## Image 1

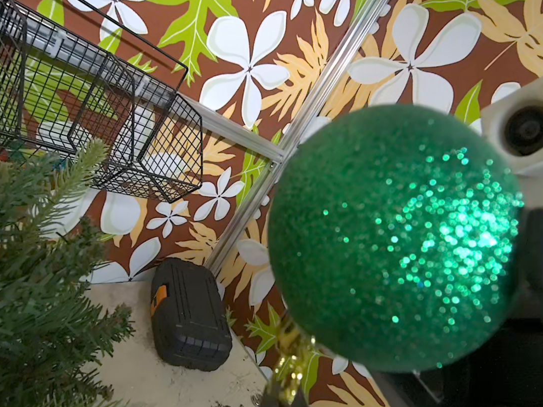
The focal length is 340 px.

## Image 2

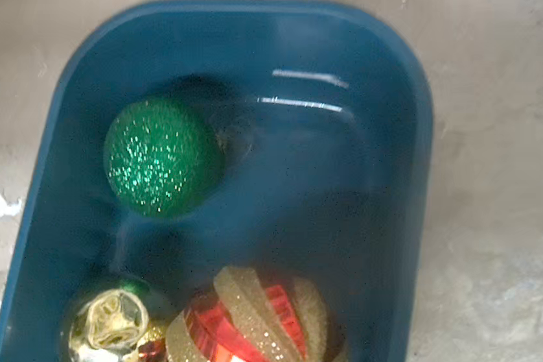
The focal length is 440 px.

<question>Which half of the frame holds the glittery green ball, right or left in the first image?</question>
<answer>right</answer>
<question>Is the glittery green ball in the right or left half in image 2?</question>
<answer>left</answer>
